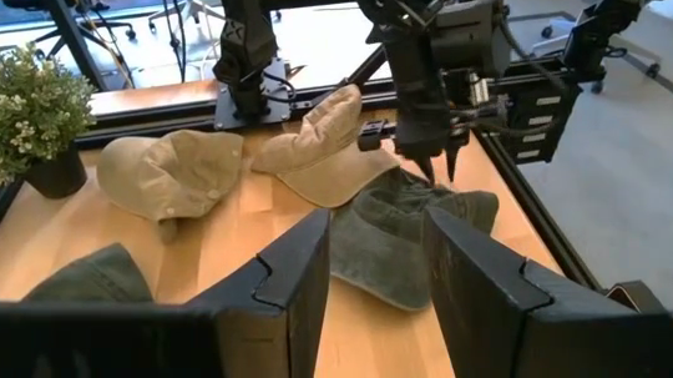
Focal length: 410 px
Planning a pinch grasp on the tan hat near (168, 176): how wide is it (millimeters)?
203 mm
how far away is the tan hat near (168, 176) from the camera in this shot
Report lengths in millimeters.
529 mm
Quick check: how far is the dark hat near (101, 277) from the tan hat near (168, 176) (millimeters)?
144 mm
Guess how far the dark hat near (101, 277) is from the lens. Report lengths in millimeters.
441 mm
